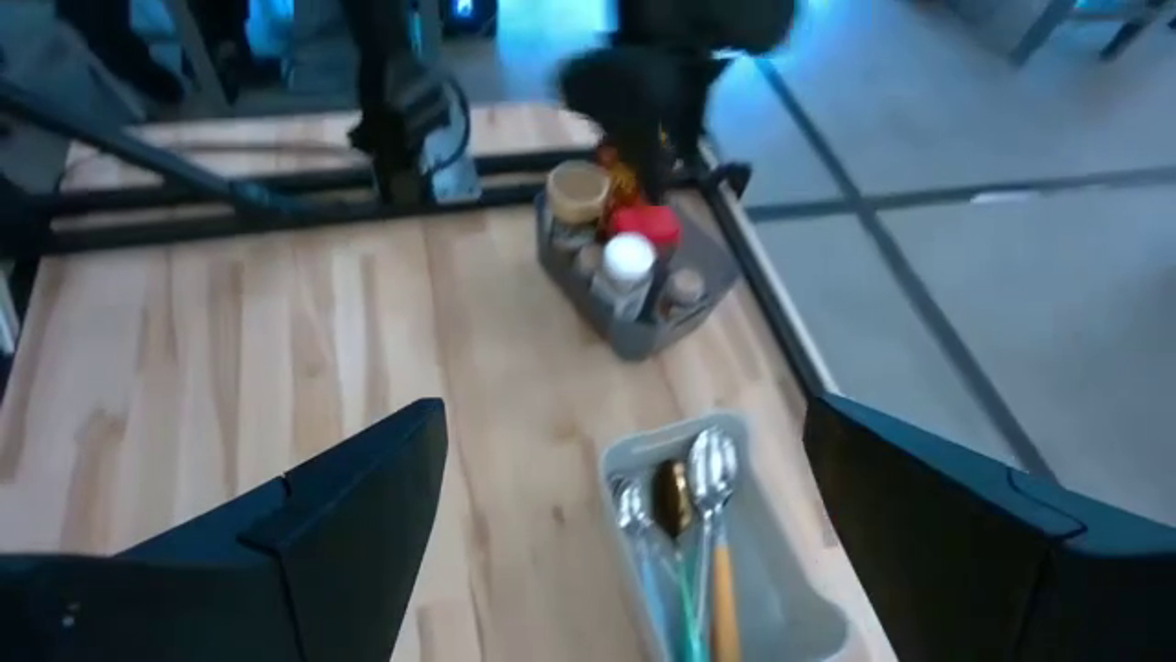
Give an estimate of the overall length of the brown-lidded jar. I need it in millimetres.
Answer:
About 87 millimeters
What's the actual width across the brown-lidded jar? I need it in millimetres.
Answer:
About 52 millimeters
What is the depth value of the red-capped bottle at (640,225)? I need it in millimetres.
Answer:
About 597 millimeters
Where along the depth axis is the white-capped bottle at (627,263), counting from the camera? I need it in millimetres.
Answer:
About 544 millimeters
